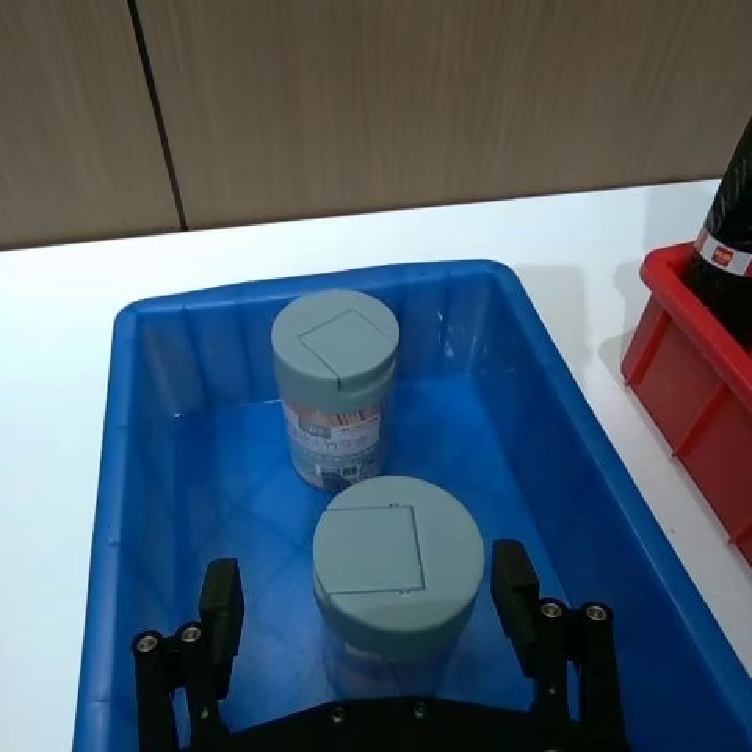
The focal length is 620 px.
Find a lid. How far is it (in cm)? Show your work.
Pixel: (398, 549)
Opposite edges: (398, 477), (398, 658)
Apparent size = 658 − 477 = 181 px
True size ≈ 4.9 cm
Depth = focal length × true size / apparent size = 620 × 4.9 / 181 = 16.8 cm
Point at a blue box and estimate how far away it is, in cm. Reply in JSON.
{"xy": [492, 422], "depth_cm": 30.0}
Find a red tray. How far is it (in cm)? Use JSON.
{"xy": [737, 411], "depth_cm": 24.8}
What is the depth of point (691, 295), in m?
0.266
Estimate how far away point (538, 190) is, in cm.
45.0
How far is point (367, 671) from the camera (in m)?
0.180
